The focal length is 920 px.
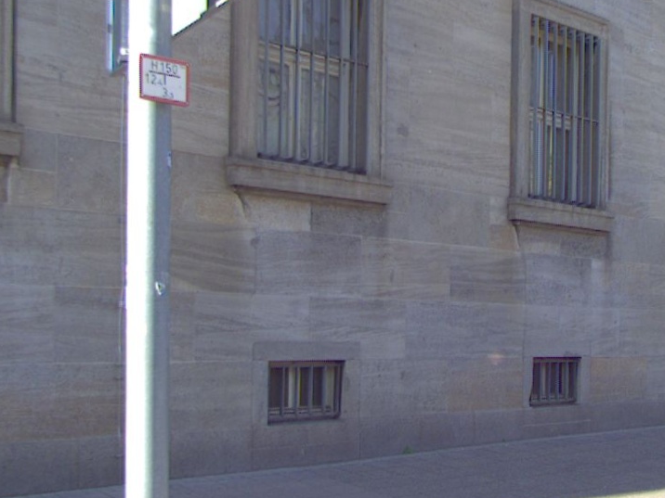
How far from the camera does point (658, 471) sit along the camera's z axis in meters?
7.89

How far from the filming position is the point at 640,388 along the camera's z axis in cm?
1088

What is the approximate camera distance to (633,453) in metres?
8.89

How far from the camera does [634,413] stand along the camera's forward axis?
10767 mm

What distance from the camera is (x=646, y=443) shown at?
943 centimetres

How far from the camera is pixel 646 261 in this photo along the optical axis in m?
11.0

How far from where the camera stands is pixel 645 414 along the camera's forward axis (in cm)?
1088
